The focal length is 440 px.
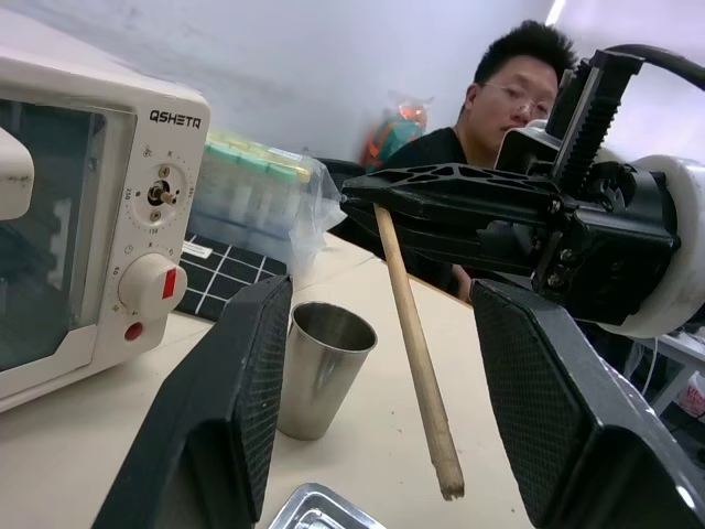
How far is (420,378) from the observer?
8.8 cm

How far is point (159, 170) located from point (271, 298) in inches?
7.01

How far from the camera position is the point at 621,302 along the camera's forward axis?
0.14m

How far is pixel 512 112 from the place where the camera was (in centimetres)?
87.4

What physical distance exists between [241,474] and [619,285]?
13.1cm

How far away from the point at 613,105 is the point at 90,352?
27.9cm

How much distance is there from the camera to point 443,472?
0.243ft

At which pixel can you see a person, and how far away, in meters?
(518, 99), 0.869 meters

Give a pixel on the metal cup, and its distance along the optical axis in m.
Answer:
(320, 368), 0.285 m

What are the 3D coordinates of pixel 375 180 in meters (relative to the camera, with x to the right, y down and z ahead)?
(0.010, -0.030, 0.152)

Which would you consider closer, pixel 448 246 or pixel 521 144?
pixel 448 246

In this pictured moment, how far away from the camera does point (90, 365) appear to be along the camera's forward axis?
0.823 ft

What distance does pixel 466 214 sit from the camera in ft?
0.47

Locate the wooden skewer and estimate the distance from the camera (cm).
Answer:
[413, 343], 9.9 cm

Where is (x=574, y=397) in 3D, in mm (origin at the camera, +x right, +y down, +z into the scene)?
(33, 19, 60)

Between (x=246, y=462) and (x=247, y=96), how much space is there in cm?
83.3

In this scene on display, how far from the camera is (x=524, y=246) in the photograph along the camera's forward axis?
162 mm

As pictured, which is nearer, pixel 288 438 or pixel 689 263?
pixel 689 263

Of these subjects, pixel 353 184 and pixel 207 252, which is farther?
pixel 207 252

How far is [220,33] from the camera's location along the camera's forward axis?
2.299ft
